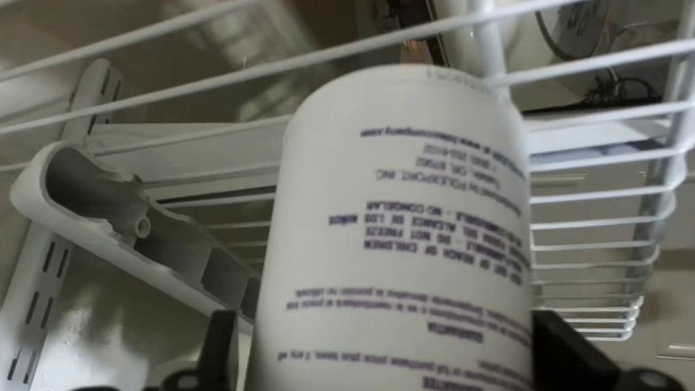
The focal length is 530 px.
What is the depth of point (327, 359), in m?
0.120
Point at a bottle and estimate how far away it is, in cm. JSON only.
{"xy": [400, 237], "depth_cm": 12.6}
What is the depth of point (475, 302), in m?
0.124
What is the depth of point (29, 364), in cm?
30.2
